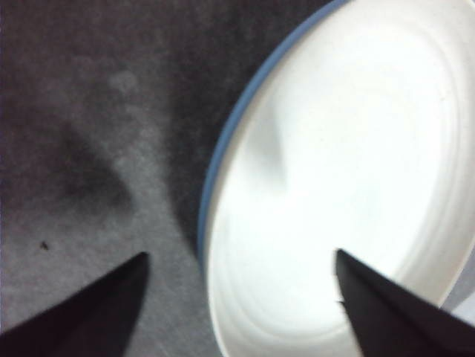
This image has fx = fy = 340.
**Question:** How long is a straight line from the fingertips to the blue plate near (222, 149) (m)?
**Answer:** 0.041

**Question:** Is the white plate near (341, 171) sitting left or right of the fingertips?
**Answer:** right

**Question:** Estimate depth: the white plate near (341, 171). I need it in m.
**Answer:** 0.175

